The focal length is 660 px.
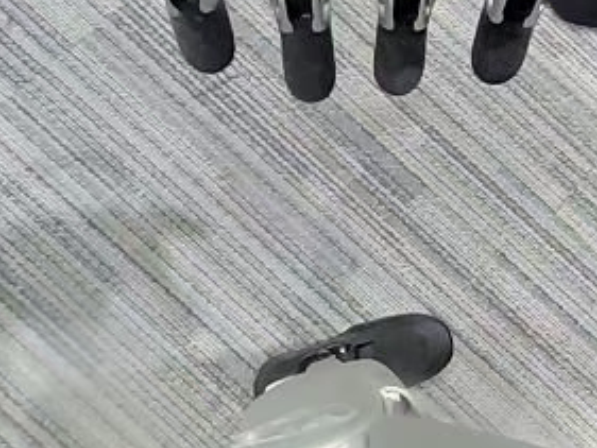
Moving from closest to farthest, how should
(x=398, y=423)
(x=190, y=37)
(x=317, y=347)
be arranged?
(x=190, y=37) < (x=398, y=423) < (x=317, y=347)

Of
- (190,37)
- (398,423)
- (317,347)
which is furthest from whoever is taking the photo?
(317,347)

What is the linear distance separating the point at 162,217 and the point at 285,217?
0.103 meters

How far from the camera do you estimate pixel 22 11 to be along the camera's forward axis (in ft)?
1.894

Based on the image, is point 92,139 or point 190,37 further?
point 92,139

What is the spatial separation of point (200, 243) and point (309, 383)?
0.247 m

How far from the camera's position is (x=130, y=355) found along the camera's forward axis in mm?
560

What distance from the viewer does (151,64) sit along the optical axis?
58.3cm

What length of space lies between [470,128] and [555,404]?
0.835 feet

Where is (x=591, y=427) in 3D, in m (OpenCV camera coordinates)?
(0.255, 0.177, 0.578)

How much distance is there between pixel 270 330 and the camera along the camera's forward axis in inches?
22.36

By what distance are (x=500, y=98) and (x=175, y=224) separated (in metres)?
0.319

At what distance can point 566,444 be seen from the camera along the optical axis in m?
0.575

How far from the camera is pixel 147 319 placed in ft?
1.847

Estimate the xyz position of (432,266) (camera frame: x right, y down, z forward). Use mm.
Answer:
(119, 37, 583)

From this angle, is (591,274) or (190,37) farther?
(591,274)

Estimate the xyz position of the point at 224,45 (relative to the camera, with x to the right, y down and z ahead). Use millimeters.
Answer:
(-19, -46, 169)

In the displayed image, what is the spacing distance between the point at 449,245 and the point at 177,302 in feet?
0.783

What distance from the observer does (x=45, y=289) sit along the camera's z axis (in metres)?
0.561

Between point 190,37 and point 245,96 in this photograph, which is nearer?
point 190,37

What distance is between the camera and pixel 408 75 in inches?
7.42

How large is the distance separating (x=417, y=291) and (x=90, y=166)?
298mm

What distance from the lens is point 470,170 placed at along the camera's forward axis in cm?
59.6
